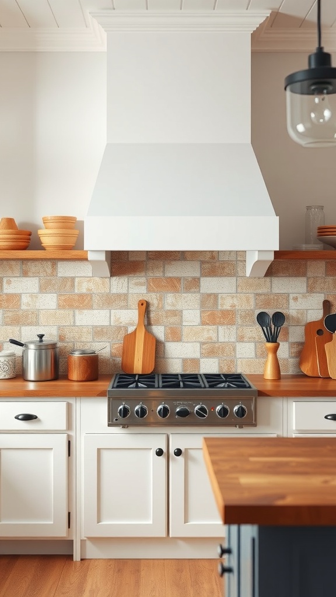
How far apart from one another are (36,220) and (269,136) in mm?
1536

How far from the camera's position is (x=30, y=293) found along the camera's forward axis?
11.4 feet

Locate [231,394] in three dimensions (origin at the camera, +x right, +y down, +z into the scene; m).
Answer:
(0.33, 0.49, 2.88)

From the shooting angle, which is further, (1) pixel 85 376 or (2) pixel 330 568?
(1) pixel 85 376

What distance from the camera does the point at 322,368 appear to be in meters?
3.33

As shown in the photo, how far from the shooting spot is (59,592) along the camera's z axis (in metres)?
2.67

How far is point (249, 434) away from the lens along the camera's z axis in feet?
9.70

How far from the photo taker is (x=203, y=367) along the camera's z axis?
3.47 metres

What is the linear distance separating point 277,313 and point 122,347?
968 millimetres

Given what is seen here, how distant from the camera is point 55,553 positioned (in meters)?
3.12

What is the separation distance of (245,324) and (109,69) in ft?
5.54

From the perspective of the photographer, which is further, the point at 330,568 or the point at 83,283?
the point at 83,283

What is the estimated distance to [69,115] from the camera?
3.46m

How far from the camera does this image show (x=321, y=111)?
1.52 meters

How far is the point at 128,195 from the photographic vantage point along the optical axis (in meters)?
2.97

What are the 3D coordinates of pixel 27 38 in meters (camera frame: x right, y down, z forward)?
(-0.85, -1.57, 3.39)

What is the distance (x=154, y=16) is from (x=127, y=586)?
299 centimetres

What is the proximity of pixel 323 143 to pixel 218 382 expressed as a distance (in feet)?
5.81

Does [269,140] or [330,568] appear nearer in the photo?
[330,568]

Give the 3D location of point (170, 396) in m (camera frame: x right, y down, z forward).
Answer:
(0.01, 0.50, 2.89)

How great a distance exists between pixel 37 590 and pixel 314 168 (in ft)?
9.24
